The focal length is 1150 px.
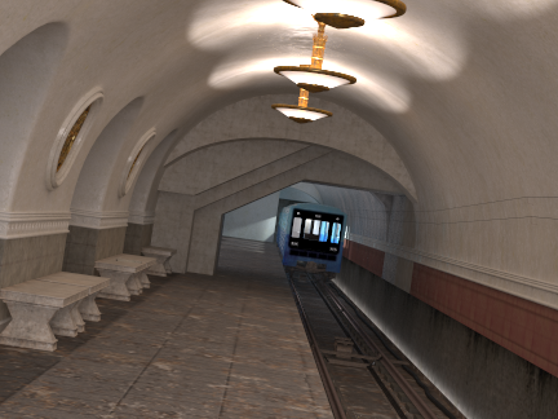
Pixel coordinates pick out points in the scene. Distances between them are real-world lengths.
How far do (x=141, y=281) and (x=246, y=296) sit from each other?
2136 millimetres

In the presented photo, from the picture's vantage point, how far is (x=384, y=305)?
29.4m

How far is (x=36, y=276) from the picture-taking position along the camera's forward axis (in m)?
12.4

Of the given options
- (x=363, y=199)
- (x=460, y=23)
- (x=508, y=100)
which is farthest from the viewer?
(x=363, y=199)

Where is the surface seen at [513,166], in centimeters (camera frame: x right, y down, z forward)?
(283, -53, 1388)

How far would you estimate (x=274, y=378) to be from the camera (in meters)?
11.1

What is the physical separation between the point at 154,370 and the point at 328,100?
43.3ft

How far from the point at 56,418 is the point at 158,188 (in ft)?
54.0

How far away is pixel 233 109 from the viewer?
23.2 meters

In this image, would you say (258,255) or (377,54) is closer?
(377,54)

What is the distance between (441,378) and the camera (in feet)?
64.3

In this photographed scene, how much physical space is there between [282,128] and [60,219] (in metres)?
10.5

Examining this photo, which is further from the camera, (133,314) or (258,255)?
(258,255)

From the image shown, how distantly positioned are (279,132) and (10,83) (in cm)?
1315

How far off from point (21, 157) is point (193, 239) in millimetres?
15094

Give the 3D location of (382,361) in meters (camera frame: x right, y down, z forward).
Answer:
(1.96, 2.85, 21.90)

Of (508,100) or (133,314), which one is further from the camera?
(133,314)

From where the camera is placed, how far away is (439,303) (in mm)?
20133

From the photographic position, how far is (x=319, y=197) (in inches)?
2351

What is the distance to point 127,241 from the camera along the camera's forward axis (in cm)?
2264

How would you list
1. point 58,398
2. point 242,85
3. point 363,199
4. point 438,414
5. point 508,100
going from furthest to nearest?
point 363,199, point 242,85, point 438,414, point 508,100, point 58,398

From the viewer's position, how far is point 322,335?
89.9 feet

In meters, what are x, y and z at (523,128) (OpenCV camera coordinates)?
(2.69, -0.89, 12.58)
